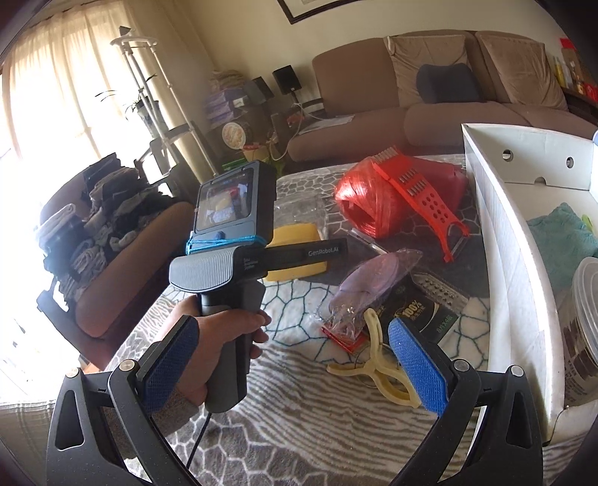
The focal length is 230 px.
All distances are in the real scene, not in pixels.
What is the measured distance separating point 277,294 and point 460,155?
478mm

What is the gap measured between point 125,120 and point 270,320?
162.4 cm

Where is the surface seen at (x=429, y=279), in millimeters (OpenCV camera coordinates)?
(141, 32, 209)

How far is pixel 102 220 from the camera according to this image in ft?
2.542

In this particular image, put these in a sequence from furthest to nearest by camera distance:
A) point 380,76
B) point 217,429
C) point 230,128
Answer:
point 230,128
point 380,76
point 217,429

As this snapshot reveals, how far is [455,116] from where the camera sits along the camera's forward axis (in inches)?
25.92

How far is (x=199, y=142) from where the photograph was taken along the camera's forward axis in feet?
3.789

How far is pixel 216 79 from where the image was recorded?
147.1cm

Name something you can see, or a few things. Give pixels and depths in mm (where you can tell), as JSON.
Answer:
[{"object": "cream clip", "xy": [378, 368], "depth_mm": 145}, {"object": "white box", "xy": [500, 239]}]

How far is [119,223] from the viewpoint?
2.545 ft

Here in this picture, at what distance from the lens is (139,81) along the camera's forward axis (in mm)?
783

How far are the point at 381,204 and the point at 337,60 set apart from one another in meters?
1.495

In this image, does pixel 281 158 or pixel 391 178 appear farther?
pixel 281 158

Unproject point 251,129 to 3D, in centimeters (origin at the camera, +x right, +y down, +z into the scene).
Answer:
(-32.5, -90.9, 158.8)

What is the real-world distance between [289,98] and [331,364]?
6.159ft

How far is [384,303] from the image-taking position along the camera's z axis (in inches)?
7.20

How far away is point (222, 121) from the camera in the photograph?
159.7 centimetres

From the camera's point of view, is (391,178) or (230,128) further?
(230,128)
